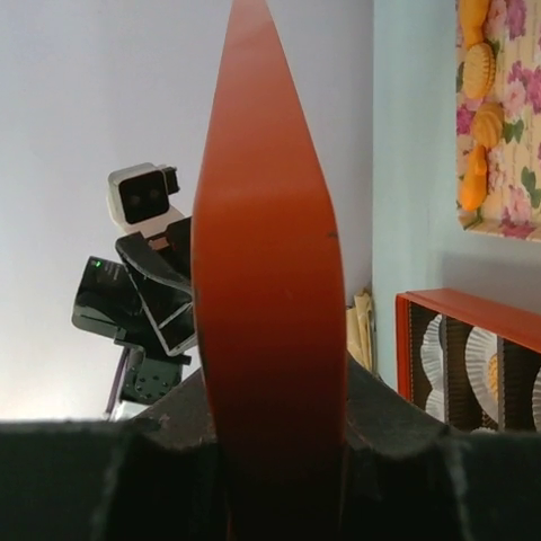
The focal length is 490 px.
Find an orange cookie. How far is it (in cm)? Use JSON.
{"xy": [479, 59], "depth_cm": 43.8}
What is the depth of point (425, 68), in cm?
59.0
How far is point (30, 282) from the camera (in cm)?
86.2
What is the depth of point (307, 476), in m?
0.072
